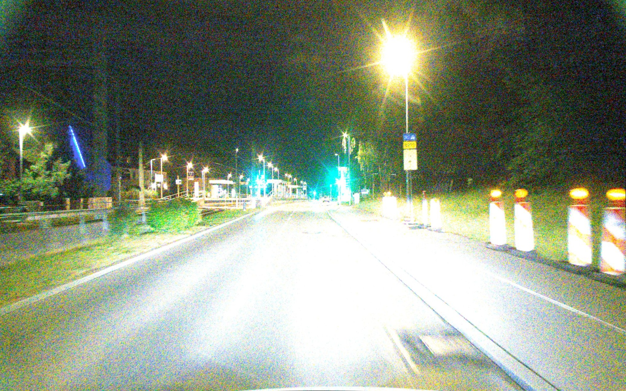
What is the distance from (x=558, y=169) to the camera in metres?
25.0

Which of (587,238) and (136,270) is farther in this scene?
(136,270)

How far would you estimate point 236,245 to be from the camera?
16.0 m

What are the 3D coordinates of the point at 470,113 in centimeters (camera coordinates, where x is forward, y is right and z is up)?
(4224, 1223, 603)

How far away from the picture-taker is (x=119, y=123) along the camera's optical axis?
1575 cm

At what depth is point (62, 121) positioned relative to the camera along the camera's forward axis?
4613 centimetres

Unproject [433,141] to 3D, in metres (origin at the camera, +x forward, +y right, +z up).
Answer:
(45.42, 9.91, 4.18)

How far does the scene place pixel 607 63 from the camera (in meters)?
22.4

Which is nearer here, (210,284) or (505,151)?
(210,284)

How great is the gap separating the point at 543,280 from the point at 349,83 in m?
32.7

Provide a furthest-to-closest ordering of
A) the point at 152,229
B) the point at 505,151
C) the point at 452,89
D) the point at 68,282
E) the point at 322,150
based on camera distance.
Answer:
the point at 322,150
the point at 452,89
the point at 505,151
the point at 152,229
the point at 68,282

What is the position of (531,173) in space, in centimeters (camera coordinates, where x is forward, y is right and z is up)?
(2167, 878, 75)

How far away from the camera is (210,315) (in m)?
6.76

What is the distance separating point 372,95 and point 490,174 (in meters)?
11.2

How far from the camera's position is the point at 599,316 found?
20.7 ft

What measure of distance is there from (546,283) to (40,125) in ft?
148

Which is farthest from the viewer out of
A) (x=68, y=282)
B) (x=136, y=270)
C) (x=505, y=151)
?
(x=505, y=151)

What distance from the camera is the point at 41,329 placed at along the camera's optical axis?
6.02 metres

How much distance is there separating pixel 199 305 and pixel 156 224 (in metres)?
11.9

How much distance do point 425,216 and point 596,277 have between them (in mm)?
12966

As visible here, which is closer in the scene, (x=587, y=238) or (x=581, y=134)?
(x=587, y=238)

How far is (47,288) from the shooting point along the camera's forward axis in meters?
8.08

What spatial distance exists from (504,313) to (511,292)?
1450 millimetres
